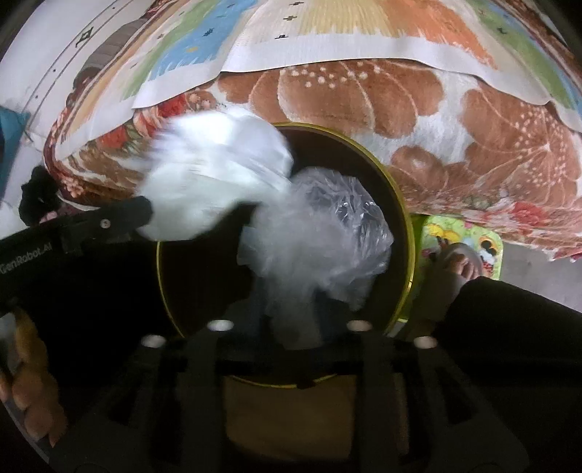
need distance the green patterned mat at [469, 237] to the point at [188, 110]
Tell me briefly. Just about 0.518 m.
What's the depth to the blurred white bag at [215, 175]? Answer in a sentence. It's about 0.127 m away.
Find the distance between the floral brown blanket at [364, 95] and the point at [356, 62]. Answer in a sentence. I'd say 0.030 m.
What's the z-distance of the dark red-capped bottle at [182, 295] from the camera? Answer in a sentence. I don't see the dark red-capped bottle anywhere in the frame.
